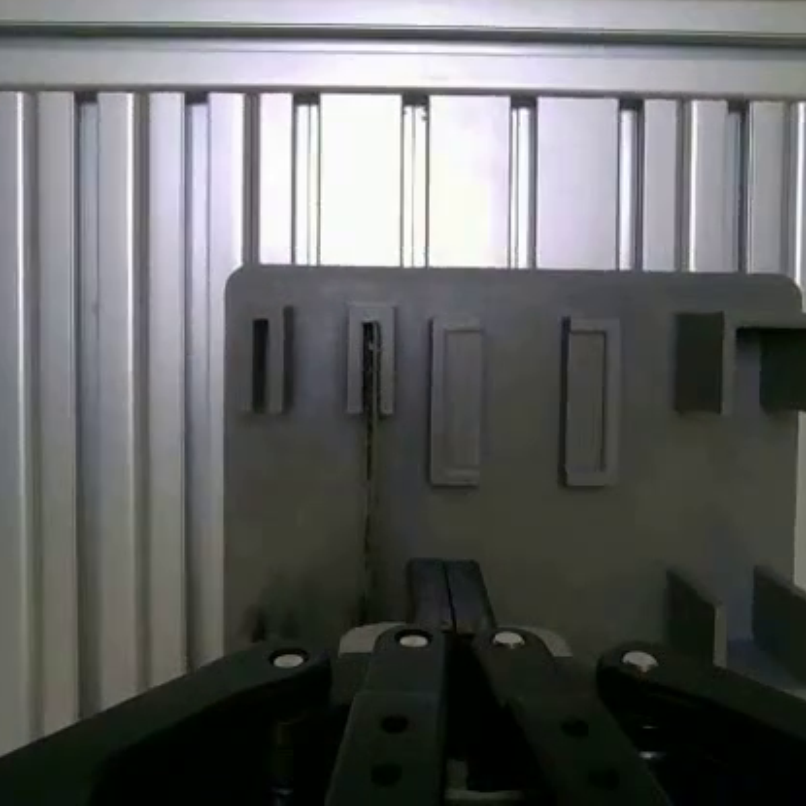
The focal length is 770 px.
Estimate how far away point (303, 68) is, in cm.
27.7
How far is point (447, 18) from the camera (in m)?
0.277
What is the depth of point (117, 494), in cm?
27.9
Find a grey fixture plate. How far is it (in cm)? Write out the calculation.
Position in the image: (552, 467)
Edges: (226, 456), (795, 463)
Span in the image = sqrt((795 - 226)^2 + (463 - 456)^2) = 569 px
Real span: about 20.6 cm
Depth = focal length * real span / span in the image = 770 * 20.6 / 569 = 27.9 cm
